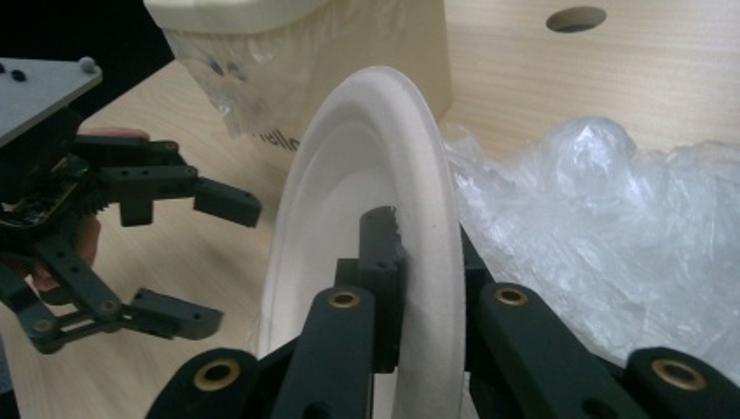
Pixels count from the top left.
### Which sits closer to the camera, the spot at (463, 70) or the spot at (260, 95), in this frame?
spot at (260, 95)

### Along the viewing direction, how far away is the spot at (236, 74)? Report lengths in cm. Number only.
22.2

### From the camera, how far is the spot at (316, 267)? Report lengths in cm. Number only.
20.3

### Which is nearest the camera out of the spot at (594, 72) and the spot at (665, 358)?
spot at (665, 358)

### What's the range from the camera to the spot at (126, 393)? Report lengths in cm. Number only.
23.7

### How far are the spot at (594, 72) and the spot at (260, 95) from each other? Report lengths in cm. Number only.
25.5

